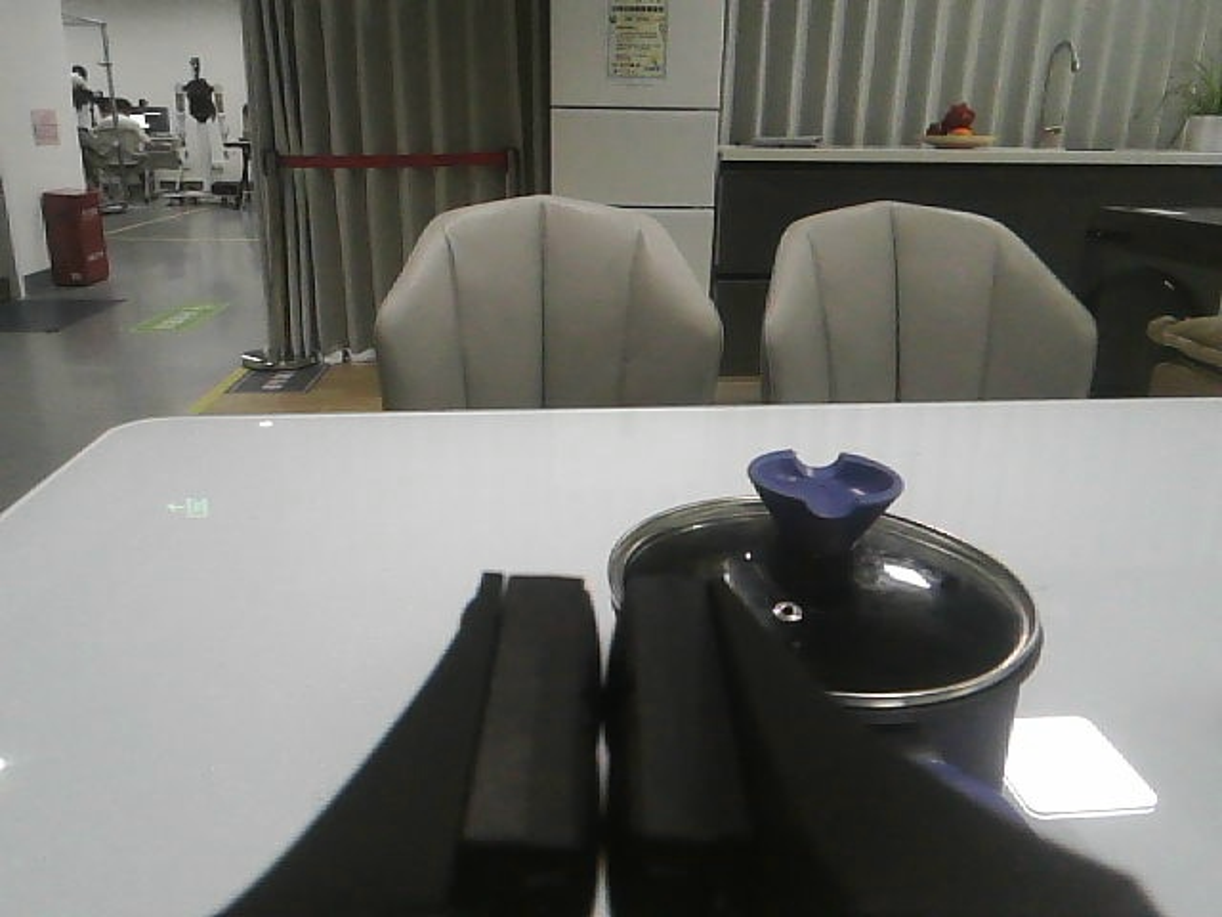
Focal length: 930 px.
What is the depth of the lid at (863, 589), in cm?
40.6
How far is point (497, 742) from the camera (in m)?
0.083
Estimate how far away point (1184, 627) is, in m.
0.531
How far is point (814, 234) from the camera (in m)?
1.351
